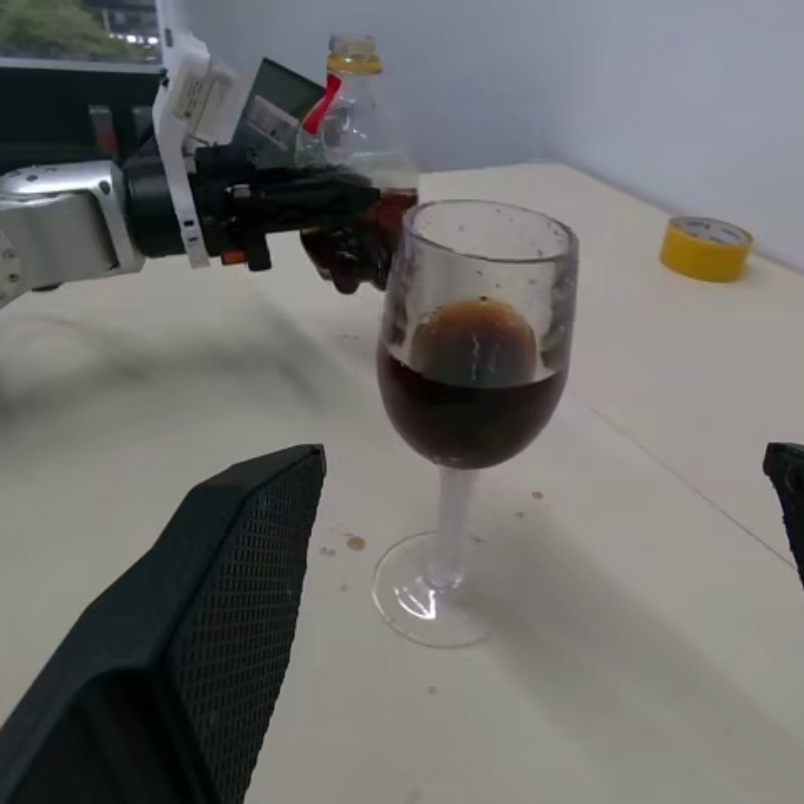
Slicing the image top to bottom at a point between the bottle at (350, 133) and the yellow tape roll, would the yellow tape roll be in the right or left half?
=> Right.
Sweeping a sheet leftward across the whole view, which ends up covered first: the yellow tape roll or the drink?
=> The yellow tape roll.
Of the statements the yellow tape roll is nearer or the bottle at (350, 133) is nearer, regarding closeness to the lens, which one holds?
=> The bottle is nearer.
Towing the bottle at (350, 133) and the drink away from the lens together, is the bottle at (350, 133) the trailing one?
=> No.
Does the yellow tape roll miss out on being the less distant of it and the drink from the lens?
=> Yes.
